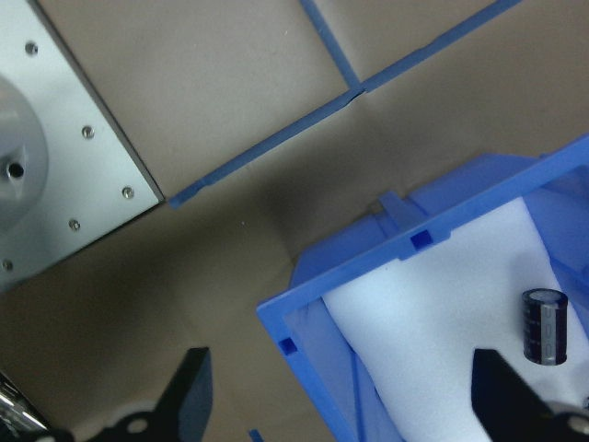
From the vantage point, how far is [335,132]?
0.35 m

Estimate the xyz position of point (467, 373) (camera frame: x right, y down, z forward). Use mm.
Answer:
(142, 128, 357)

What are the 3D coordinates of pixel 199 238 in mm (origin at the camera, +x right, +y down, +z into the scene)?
(-87, 15, 374)

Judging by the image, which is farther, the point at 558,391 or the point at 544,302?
the point at 558,391

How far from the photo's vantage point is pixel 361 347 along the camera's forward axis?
1.179 ft

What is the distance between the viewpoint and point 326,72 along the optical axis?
33.9 cm

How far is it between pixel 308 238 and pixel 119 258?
6.78 inches

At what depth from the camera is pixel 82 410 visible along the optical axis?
1.379 ft

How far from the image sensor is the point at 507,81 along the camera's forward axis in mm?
330

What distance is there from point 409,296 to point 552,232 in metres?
0.12

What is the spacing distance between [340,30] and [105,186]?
0.23m

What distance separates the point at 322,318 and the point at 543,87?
0.807 ft

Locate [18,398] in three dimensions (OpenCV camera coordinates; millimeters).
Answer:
(-271, 171, 410)

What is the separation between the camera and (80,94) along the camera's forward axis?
1.133 ft

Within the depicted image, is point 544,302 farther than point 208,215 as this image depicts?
No

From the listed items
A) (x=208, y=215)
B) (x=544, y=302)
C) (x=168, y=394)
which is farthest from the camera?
(x=208, y=215)

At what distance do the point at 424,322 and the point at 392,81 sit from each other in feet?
0.65

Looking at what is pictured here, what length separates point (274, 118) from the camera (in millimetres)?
349

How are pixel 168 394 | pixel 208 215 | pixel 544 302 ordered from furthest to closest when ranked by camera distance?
pixel 208 215, pixel 544 302, pixel 168 394

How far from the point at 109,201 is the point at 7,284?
0.451ft

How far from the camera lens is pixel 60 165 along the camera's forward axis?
0.36 meters

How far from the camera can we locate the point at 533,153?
339mm
